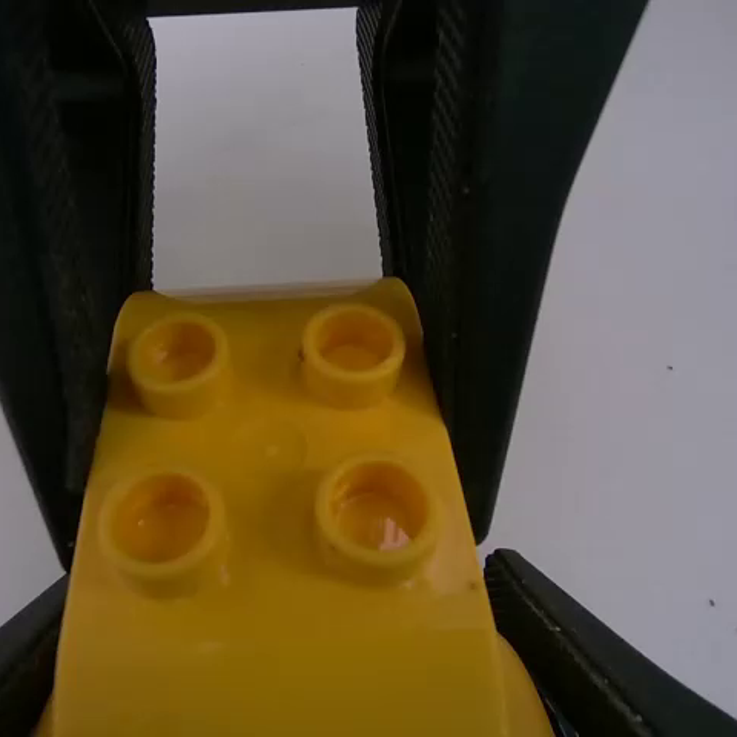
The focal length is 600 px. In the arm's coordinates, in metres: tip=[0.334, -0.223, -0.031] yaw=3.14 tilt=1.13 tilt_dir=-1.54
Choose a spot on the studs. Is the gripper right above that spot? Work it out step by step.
Studs: at (352, 353)
Spot straight below the gripper: (295, 591)
Gap right in the picture ≈ 0.009 m
Gap up in the picture ≈ 0.006 m
Picture right, in the arm's axes = (cos(yaw), sin(yaw)) = (cos(3.14), sin(3.14)) = (-1.000, 0.002)
Picture up, in the arm's axes = (-sin(yaw), cos(yaw)) = (-0.002, -1.000)
Move = gap right × picture right + gap up × picture up = 0.009 × (-1.000, 0.002) + 0.006 × (-0.002, -1.000) = (-0.009, -0.006) m
New position = tip + move = (0.334, -0.223) + (-0.009, -0.006) = (0.325, -0.229) m
Distance to move = √((-0.009)² + (-0.006)²) = 0.011 m
Lined up (within 0.02 m)? 0.011 < 0.02, so yes
